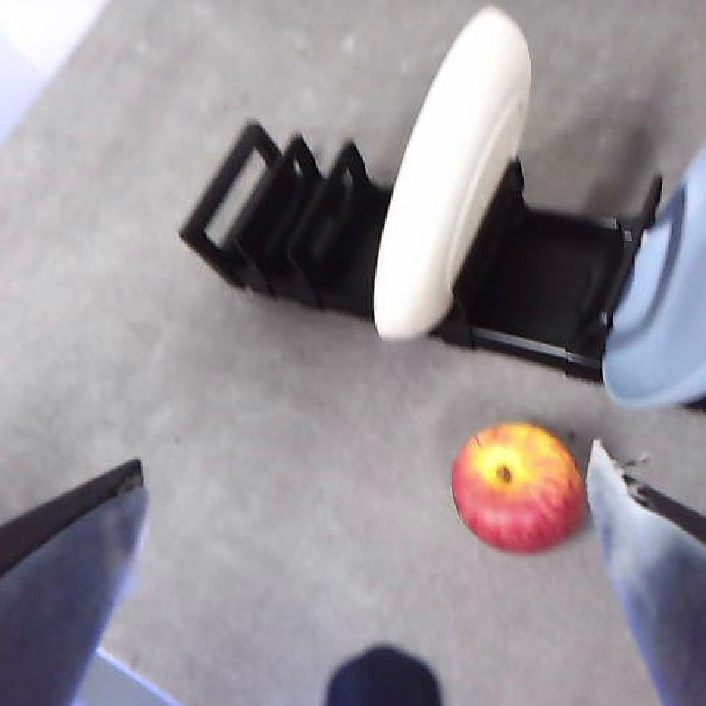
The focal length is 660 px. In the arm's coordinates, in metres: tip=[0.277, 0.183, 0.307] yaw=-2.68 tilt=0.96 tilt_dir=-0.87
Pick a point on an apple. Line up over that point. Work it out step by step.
Apple: at (516, 484)
Where the gripper would land: (541, 659)
Gap right in the image ≈ 0.004 m
Gap up in the image ≈ 0.078 m
Image right, in the arm's axes = (cos(yaw), sin(yaw)) = (cos(-2.68), sin(-2.68)) = (-0.895, -0.445)
Image up, in the arm's axes = (-sin(yaw), cos(yaw)) = (0.445, -0.895)
Move = gap right × image right + gap up × image up = 0.004 × (-0.895, -0.445) + 0.078 × (0.445, -0.895) = (0.031, -0.072) m
Target = tip + move = (0.277, 0.183) + (0.031, -0.072) = (0.308, 0.111) m
Length of the move = √(0.031² + (-0.072)²) = 0.078 m
Lined up to begin with (within 0.02 m)? 0.078 ≥ 0.02, so no
